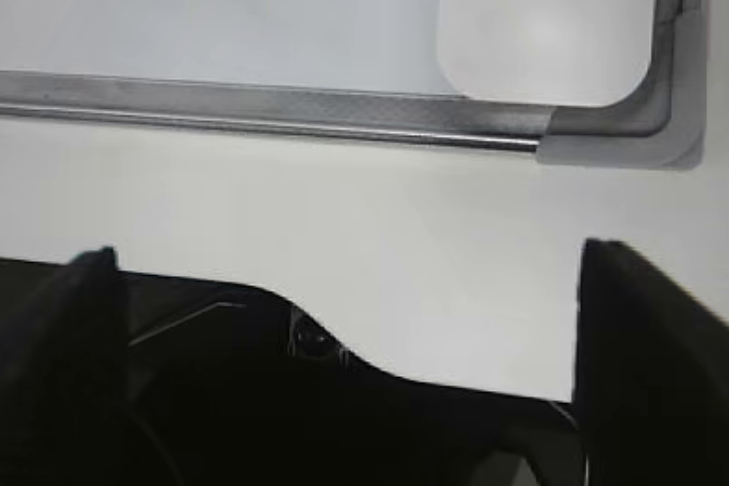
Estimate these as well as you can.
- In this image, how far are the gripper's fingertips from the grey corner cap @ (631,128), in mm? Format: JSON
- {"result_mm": 164}
